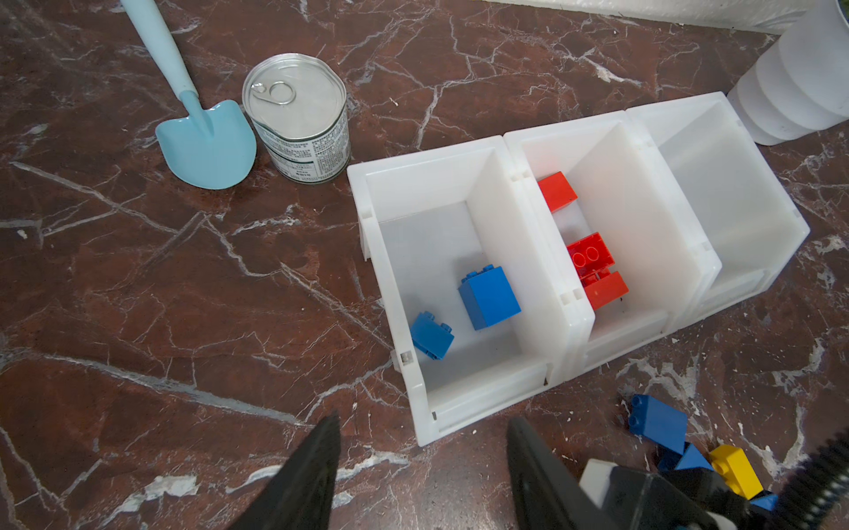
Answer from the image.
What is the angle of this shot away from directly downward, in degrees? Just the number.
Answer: 19
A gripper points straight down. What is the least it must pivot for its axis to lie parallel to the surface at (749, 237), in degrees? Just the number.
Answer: 1
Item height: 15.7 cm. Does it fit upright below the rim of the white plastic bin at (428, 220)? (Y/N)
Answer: N
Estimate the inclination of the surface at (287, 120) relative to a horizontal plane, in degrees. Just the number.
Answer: 6
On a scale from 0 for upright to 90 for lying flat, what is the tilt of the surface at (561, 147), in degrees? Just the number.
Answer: 0
